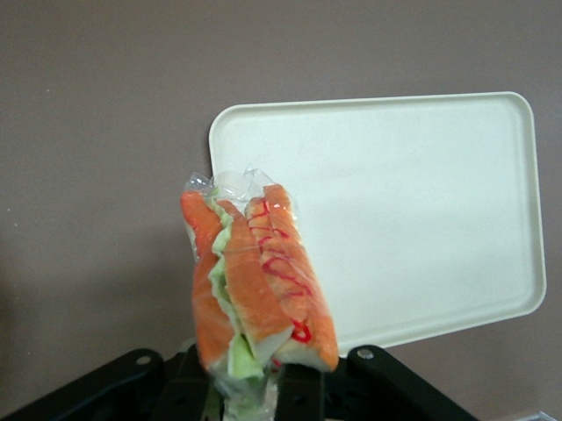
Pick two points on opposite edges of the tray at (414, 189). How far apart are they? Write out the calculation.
Actual size ≈ 26.9 cm
Opposite edges: (368, 99), (388, 346)
Size in pixels = √((388 - 368)² + (346 - 99)²) = 248 px
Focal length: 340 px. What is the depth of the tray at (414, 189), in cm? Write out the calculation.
Distance = focal length · actual size / size in pixels = 340 · 26.9 / 248 = 36.9 cm
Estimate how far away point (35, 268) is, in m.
0.30
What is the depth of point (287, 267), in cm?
12.3
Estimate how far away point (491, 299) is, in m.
0.41
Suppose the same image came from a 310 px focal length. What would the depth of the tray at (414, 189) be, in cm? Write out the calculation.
Distance = focal length · actual size / size in pixels = 310 · 26.9 / 248 = 33.6 cm
